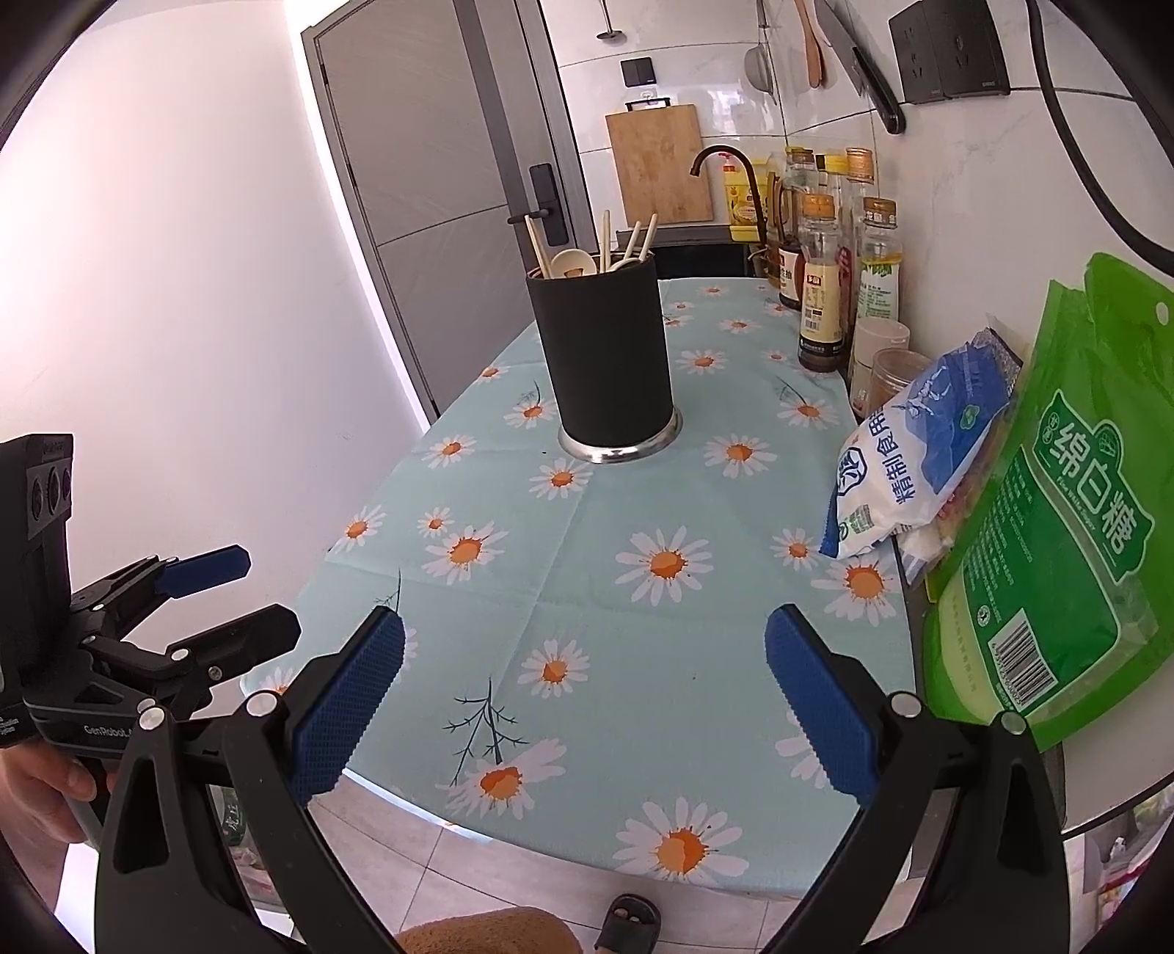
> How far back from the lens is the daisy-print table at (x=624, y=507)? Answer in a sentence.
That's 13.7 inches.
> Is a black cylindrical utensil holder visible? Yes or no?
Yes
> Locate a spoon with one point.
(x=569, y=260)
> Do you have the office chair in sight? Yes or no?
No
